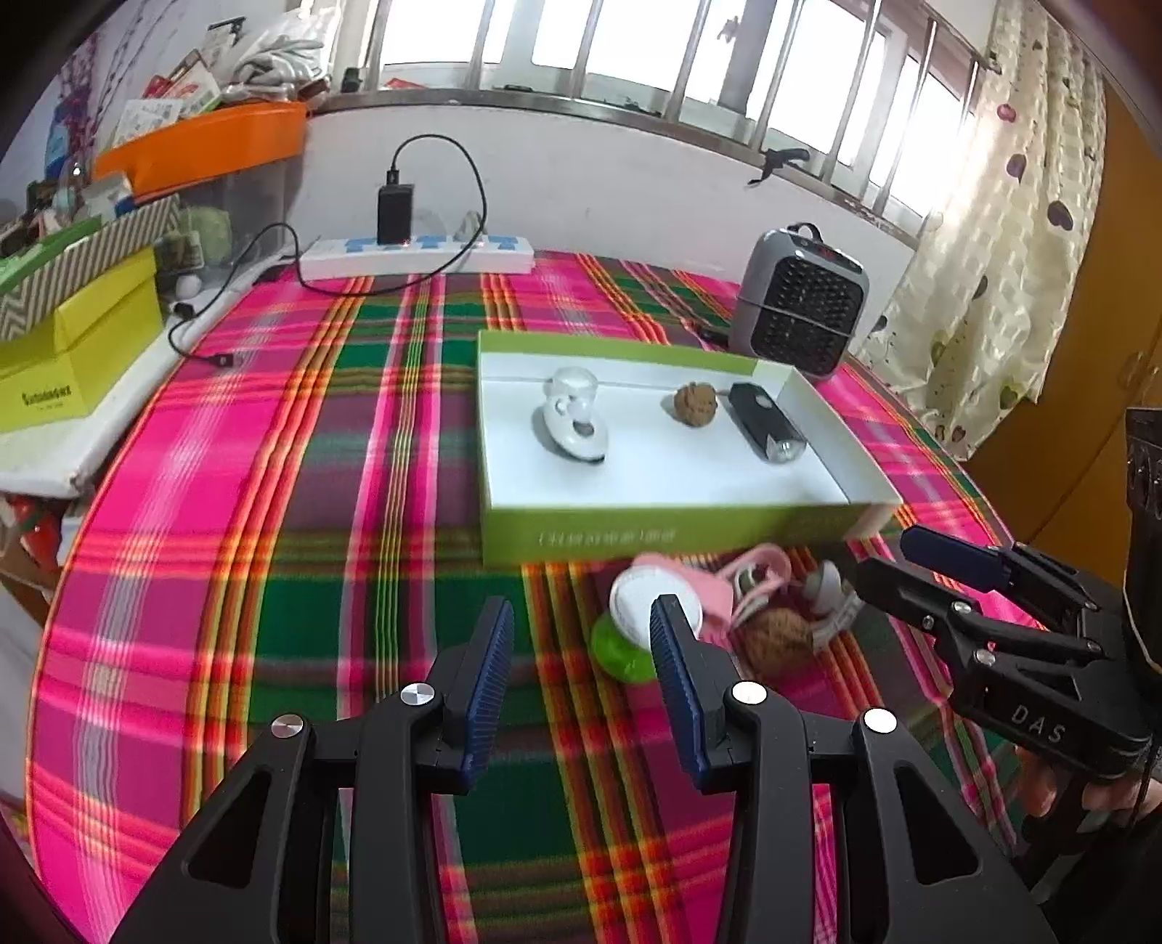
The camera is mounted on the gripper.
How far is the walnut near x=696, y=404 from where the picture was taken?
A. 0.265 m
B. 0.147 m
A
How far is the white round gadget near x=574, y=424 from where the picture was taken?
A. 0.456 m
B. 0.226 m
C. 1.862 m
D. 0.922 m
B
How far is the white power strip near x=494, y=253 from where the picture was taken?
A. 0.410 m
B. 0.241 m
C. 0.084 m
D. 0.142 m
A
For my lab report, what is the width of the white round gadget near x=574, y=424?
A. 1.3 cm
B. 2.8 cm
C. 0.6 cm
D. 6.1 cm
B
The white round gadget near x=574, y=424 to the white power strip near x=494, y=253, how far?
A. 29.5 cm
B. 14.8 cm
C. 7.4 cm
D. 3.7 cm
A
